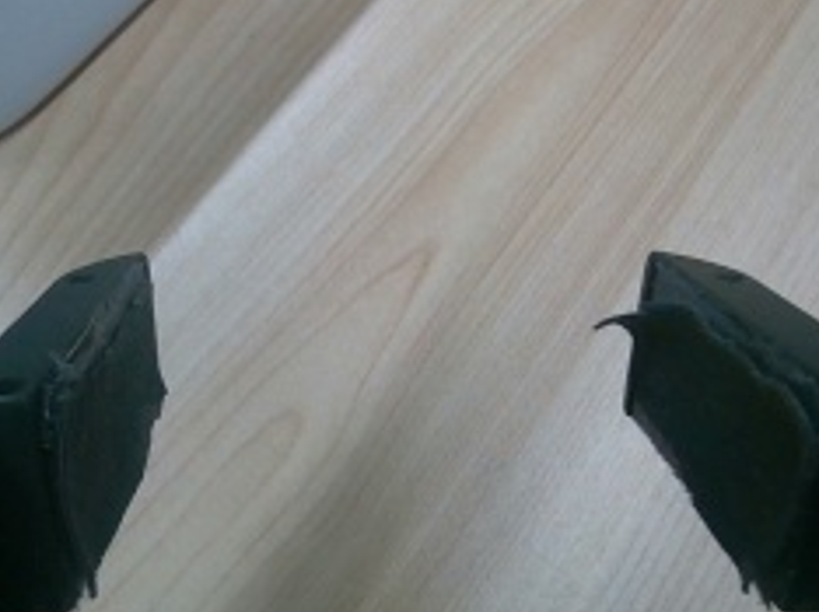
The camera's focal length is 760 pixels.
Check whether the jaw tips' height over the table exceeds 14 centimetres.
no
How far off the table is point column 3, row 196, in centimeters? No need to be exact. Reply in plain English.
Its height is 0 centimetres.
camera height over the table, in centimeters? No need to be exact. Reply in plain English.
The camera is at 16 centimetres.
